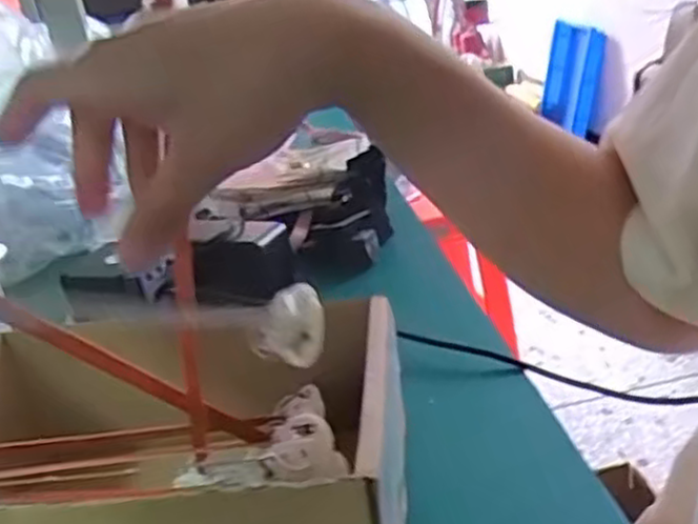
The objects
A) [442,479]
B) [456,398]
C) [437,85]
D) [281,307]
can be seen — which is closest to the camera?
[437,85]

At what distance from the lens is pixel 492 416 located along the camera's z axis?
1.650ft

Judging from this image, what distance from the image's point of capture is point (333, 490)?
318 millimetres

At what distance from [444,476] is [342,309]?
0.371 feet

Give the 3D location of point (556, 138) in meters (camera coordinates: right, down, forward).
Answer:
(0.090, -0.054, 0.338)

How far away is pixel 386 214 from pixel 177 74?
0.52m

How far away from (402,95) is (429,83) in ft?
0.04

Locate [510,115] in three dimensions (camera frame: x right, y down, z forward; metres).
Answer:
(0.067, -0.060, 0.324)

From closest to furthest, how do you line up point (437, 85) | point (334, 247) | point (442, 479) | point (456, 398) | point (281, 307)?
point (437, 85) < point (281, 307) < point (442, 479) < point (456, 398) < point (334, 247)

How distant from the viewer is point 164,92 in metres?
0.28

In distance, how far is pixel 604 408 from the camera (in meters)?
1.70

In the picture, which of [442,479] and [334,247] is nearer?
[442,479]

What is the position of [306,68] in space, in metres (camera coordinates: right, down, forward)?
(-0.013, -0.065, 0.280)

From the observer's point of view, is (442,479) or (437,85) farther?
(442,479)

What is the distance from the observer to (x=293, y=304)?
1.236 ft

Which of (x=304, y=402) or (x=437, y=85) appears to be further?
(x=304, y=402)

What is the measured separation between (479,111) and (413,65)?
1.55 inches

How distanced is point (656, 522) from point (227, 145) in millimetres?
300

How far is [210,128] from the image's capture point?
0.28m

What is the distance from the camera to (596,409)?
5.581ft

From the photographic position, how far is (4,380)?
0.47m

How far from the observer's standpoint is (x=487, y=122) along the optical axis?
0.32 metres

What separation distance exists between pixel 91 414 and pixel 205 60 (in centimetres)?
30.1
